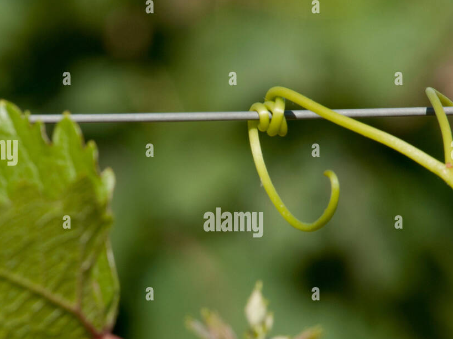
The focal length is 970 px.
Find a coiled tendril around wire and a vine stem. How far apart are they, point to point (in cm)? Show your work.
Coiled tendril around wire: pixel (281, 129), depth ≈ 24.9 cm
Vine stem: pixel (427, 164), depth ≈ 23.4 cm
Difference in the image plane ≈ 3.6 cm
Depth difference = 24.9 - 23.4 = 1.5 cm
Straight-line distance = √(difference in the image plane² + depth difference²) = √(3.6² + 1.5²) = 3.9 cm
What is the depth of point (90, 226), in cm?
21.0
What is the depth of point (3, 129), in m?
0.223
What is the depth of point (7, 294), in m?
0.216
